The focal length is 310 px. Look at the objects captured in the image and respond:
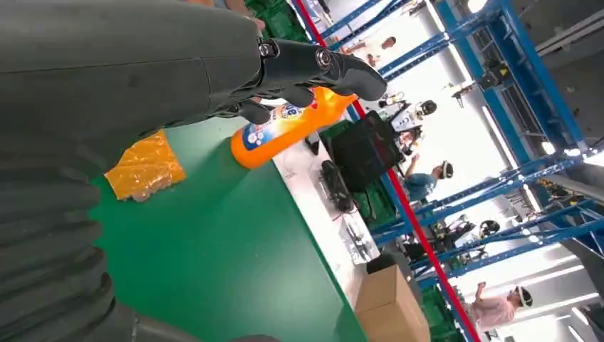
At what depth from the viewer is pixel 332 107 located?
525 mm

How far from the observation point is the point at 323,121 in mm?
540

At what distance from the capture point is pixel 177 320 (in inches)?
12.37
